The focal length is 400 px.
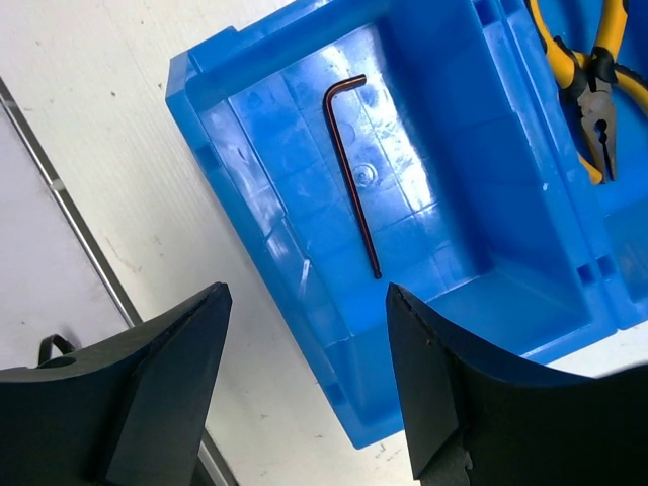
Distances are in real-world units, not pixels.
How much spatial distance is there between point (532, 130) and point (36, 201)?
332 mm

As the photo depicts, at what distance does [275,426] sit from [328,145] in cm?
23.6

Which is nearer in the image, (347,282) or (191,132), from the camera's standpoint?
(191,132)

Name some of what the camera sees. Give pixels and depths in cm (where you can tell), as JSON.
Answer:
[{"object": "blue bin", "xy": [305, 294]}, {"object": "hex key", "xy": [348, 177], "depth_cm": 29.0}]

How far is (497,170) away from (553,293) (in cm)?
7.7

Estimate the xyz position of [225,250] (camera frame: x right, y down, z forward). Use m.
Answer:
(-0.076, 0.001, 0.306)

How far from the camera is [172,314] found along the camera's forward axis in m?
0.11

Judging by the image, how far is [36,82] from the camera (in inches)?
11.05

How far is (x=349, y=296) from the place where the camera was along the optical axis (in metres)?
0.31

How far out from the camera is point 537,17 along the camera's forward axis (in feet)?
0.81

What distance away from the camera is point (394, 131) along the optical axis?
0.29 meters

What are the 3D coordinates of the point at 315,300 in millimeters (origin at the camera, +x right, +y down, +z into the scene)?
(-6, 36, 276)

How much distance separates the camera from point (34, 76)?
0.28 meters

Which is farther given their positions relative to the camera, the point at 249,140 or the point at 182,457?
the point at 249,140

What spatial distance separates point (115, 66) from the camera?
279 mm

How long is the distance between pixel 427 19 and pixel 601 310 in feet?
0.59

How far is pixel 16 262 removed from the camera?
30.4 cm

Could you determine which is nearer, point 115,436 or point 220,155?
point 115,436
